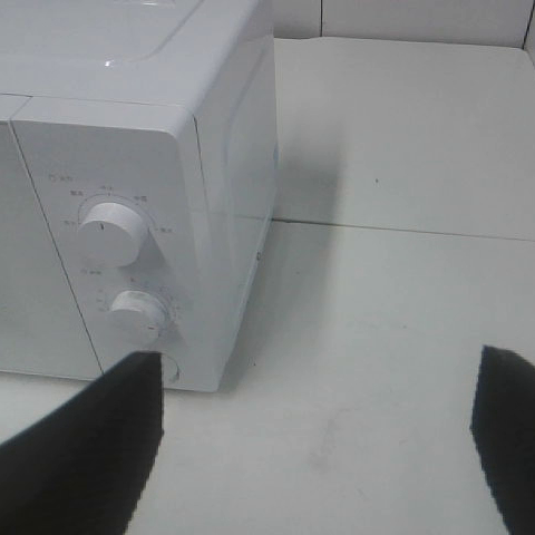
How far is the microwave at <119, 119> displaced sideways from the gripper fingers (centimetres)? left by 10.4
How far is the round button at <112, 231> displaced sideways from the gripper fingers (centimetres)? left by 11.7
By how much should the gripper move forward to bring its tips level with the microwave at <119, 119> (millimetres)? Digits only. 209
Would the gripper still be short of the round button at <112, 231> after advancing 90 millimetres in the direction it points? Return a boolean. true
